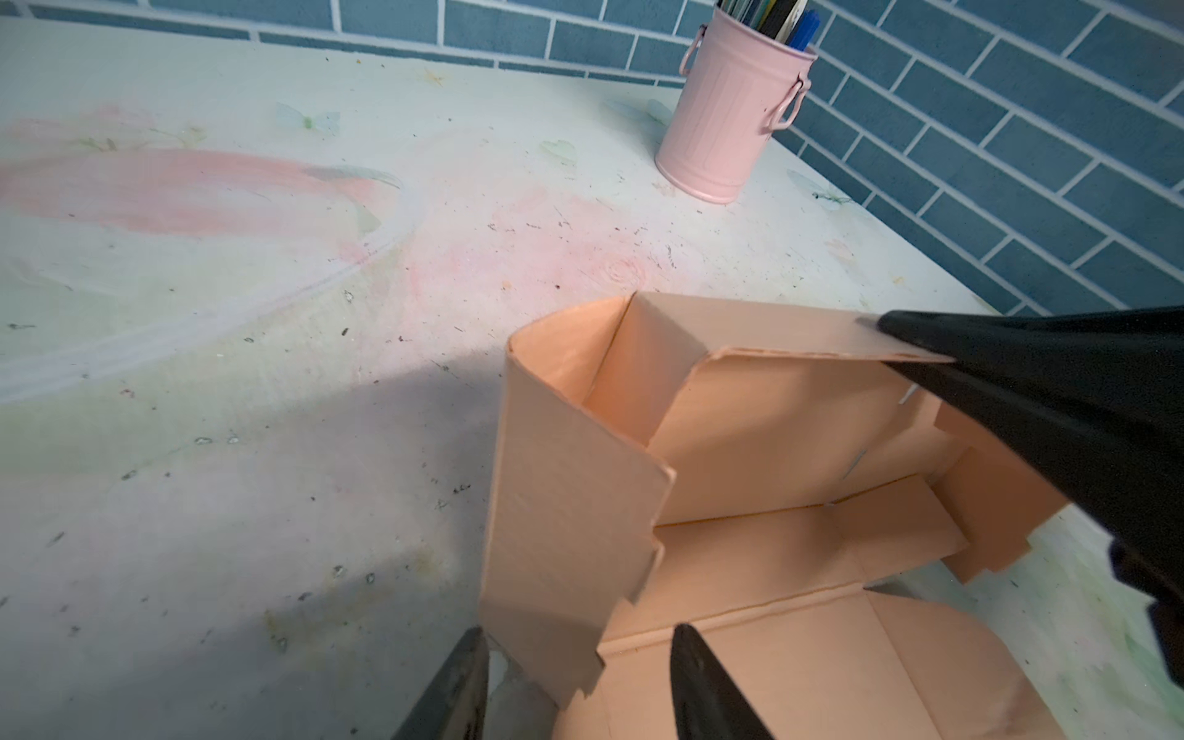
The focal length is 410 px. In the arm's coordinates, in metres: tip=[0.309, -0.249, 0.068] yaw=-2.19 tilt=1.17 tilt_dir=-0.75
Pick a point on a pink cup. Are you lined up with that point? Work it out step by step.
Pink cup: at (746, 81)
Where the gripper would land if lowered straight down: (525, 681)
Error right in the image ~ 0.138 m
Error up in the image ~ 0.384 m
Image right, in the arm's axes = (cos(yaw), sin(yaw)) = (cos(-2.19), sin(-2.19)) = (-0.580, -0.814)
Image up, in the arm's axes = (-sin(yaw), cos(yaw)) = (0.814, -0.580)
Move = error right * image right + error up * image up = 0.138 * (-0.580, -0.814) + 0.384 * (0.814, -0.580) = (0.233, -0.335) m
New position = tip + move = (0.309, -0.249) + (0.233, -0.335) = (0.542, -0.584) m
Length of the move = sqrt(0.233**2 + (-0.335)**2) = 0.408 m
Lined up (within 0.02 m)? 0.408 >= 0.02, so no
